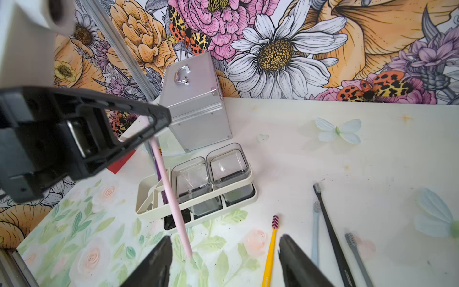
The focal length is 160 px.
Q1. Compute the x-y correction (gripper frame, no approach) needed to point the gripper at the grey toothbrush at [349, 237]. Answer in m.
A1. The gripper should go 0.212 metres right and 0.160 metres down.

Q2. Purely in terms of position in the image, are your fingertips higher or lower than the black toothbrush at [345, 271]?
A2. The fingertips are higher in the image.

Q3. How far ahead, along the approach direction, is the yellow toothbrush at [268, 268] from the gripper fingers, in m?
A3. I'd say 0.105 metres.

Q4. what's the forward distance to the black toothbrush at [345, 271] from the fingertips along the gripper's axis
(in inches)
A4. Something like 3.4 inches.

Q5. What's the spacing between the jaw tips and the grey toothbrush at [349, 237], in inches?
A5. I estimate 11.5 inches.

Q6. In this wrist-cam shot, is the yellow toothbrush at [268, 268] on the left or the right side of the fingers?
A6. Right.

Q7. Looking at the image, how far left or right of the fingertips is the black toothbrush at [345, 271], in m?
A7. Approximately 0.189 metres right.

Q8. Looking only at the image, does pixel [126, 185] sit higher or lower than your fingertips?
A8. In the image, pixel [126, 185] appears higher than the fingertips.

